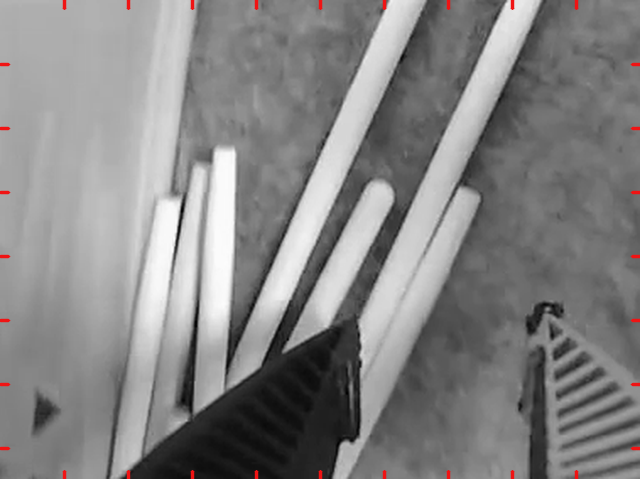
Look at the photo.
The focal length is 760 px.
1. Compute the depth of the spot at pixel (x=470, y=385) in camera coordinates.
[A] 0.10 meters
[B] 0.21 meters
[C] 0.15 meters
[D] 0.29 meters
[C]
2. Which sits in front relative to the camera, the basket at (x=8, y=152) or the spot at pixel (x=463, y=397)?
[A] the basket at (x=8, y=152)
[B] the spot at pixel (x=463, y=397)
[A]
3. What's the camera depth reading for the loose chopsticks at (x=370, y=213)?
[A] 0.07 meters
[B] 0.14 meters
[B]
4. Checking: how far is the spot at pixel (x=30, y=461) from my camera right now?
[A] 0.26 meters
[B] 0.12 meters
[B]
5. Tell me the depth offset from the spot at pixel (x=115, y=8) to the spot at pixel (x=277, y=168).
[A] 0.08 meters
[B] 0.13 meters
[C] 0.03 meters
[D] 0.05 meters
[C]
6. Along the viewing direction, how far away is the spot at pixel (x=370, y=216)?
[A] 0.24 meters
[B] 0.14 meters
[B]
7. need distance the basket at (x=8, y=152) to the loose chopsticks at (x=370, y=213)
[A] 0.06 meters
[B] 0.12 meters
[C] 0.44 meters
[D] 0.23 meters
[A]
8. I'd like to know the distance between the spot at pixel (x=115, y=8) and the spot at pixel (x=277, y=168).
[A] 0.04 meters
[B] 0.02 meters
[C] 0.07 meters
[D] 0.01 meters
[A]
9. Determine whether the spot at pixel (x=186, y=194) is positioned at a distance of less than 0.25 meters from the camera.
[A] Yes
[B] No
[A]
